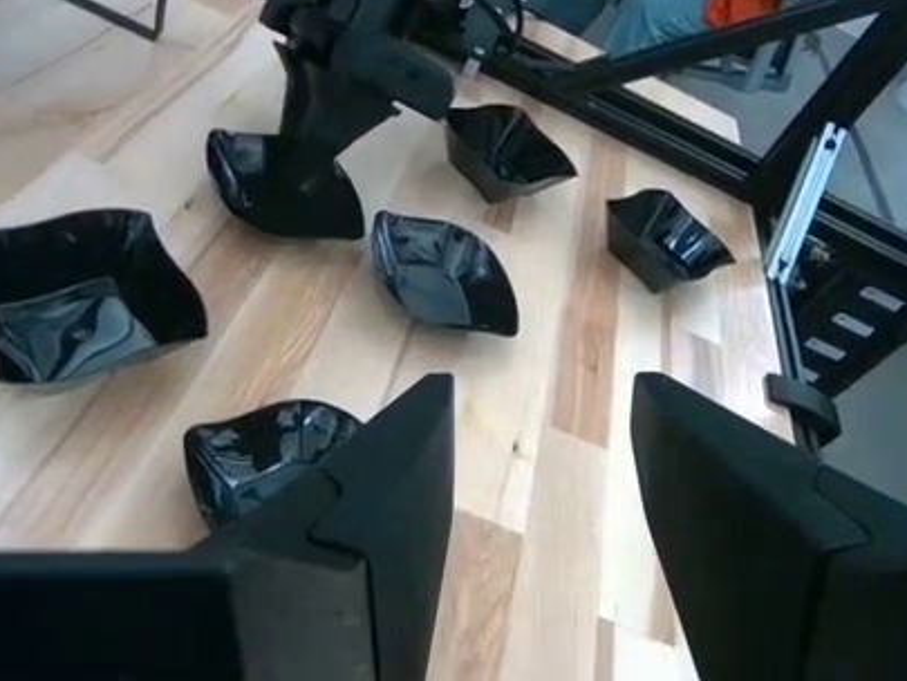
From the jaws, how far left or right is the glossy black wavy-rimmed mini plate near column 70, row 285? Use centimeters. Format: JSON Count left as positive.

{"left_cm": 21.0}

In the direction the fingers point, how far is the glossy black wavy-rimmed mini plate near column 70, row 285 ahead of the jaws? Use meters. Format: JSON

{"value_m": 0.230}

